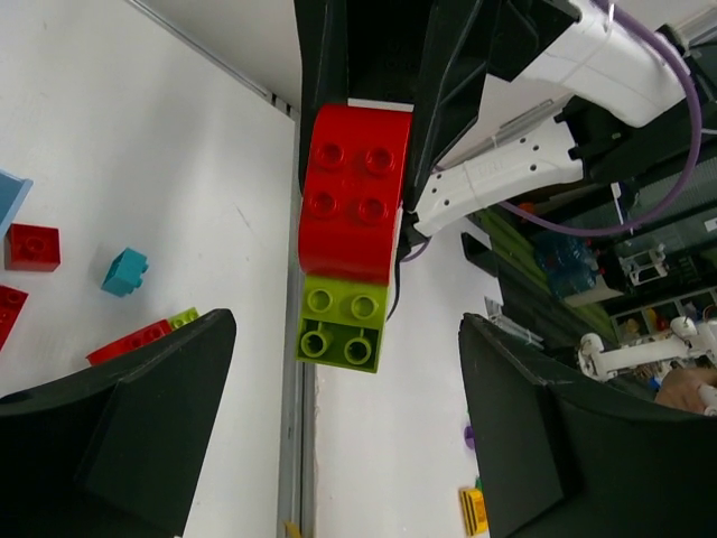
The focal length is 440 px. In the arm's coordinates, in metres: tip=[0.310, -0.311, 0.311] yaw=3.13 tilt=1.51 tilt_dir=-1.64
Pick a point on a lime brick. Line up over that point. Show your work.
Lime brick: at (342, 324)
Going straight down, the gripper lands at: (302, 340)
Error right in the image ≈ 0.008 m
Error up in the image ≈ 0.005 m
Image right, in the arm's axes = (cos(yaw), sin(yaw)) = (cos(3.13), sin(3.13)) = (-1.000, 0.012)
Image up, in the arm's axes = (-sin(yaw), cos(yaw)) = (-0.012, -1.000)
Move = error right × image right + error up × image up = 0.008 × (-1.000, 0.012) + 0.005 × (-0.012, -1.000) = (-0.008, -0.005) m
New position = tip + move = (0.310, -0.311) + (-0.008, -0.005) = (0.302, -0.316) m
Distance to move = √((-0.008)² + (-0.005)²) = 0.009 m
Lined up already (within 0.02 m)? 0.009 < 0.02, so yes
